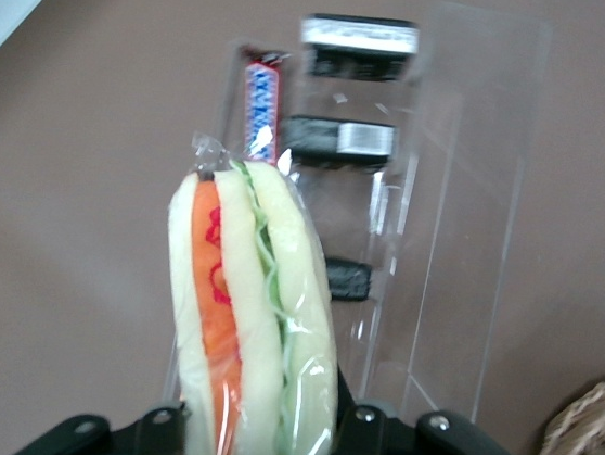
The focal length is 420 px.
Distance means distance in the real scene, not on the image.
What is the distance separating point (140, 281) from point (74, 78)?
0.223 meters

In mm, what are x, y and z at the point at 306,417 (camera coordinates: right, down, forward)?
(1, 49, 108)

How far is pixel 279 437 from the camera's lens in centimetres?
10.7

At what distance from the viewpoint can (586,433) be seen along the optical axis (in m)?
0.357

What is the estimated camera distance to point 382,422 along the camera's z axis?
103mm

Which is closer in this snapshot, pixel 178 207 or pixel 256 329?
pixel 256 329

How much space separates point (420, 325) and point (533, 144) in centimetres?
21.7

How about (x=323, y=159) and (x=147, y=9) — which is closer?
(x=323, y=159)

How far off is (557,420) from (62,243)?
21.02 inches

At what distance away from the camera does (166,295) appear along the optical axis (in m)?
0.429

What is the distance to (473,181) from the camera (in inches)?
16.61

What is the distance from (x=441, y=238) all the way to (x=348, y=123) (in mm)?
193

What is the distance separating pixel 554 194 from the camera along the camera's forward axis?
420 mm

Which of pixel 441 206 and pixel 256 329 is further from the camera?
pixel 441 206

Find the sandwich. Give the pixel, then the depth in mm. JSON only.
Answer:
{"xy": [249, 330], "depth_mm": 123}

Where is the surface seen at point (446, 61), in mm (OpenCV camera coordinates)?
(146, -169, 424)

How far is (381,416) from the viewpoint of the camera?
0.106m

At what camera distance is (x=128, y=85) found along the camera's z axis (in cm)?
43.4
